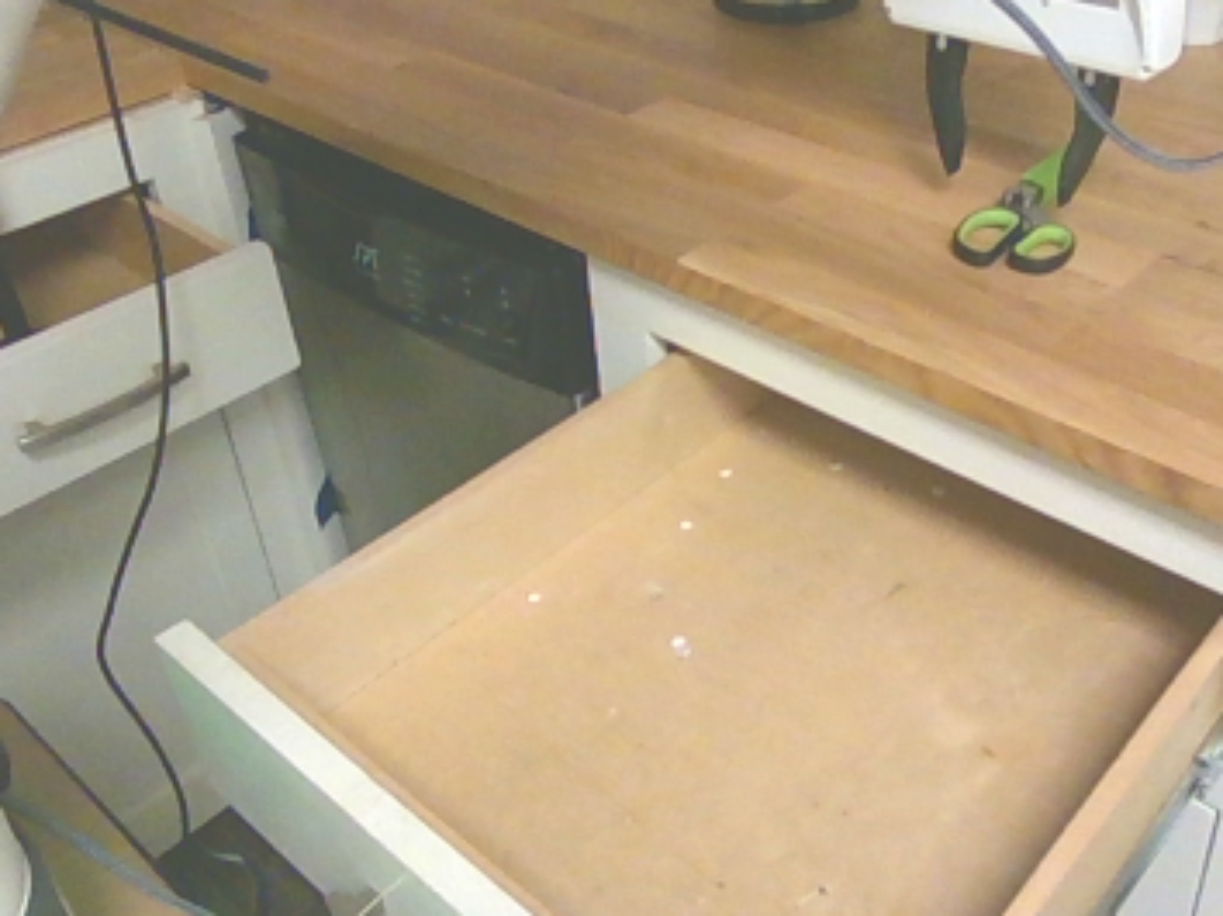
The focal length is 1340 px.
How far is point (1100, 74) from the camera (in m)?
0.808
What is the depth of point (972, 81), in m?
0.892
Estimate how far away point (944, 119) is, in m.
0.898
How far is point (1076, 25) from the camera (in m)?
0.799
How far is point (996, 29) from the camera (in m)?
0.836
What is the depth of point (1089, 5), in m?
0.788
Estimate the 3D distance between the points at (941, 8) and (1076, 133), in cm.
11.8
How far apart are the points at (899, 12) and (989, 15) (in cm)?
6.9
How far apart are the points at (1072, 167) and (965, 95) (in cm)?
9.3
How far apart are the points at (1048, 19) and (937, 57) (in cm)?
9.3
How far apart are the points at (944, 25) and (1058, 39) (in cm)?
8.3
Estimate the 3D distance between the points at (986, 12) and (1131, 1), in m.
0.100
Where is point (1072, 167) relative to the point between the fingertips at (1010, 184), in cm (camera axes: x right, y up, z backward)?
3.1, 0.6, 4.9
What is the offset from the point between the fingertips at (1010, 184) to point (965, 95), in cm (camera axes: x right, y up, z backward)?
-3.1, 5.9, 0.4
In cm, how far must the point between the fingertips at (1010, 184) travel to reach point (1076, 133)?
7.2
